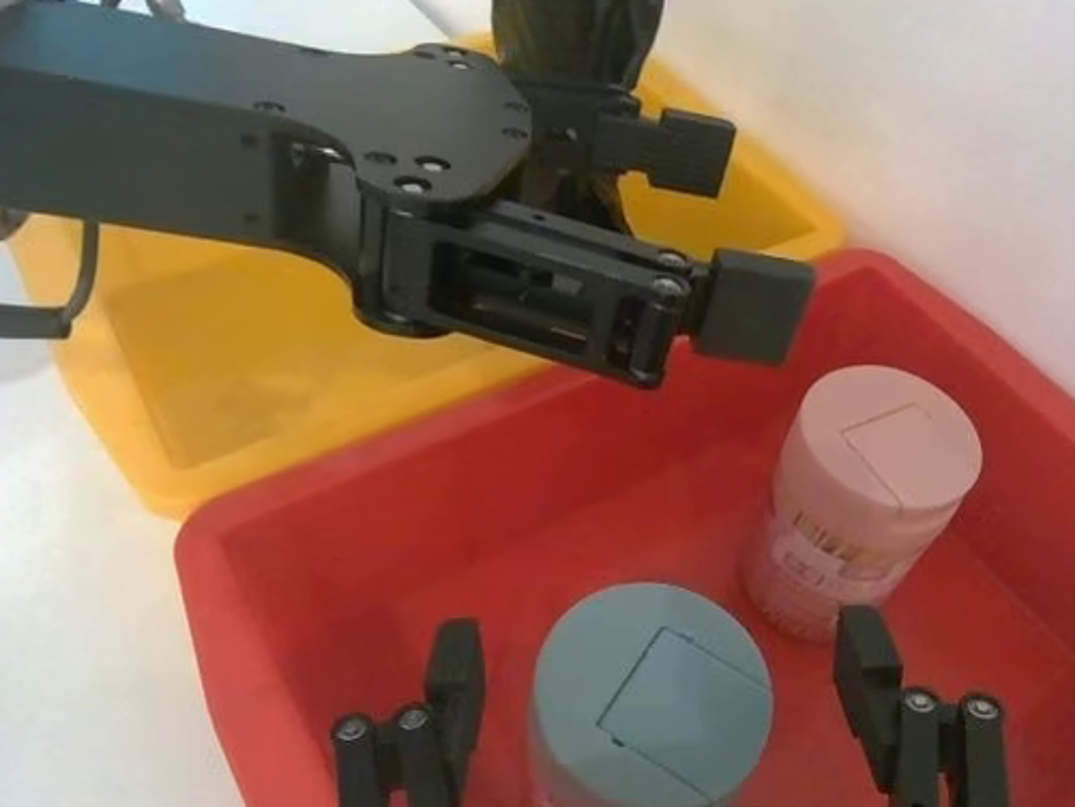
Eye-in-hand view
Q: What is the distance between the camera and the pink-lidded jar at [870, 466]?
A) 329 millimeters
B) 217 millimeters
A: B
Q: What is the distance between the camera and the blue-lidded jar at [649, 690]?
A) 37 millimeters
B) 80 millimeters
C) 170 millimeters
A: C
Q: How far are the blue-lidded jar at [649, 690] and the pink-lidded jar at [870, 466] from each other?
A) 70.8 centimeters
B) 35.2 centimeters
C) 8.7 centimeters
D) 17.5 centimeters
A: C
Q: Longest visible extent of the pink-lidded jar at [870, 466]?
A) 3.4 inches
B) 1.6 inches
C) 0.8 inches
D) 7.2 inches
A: A
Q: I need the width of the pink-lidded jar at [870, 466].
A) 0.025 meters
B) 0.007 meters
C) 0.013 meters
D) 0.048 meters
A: D
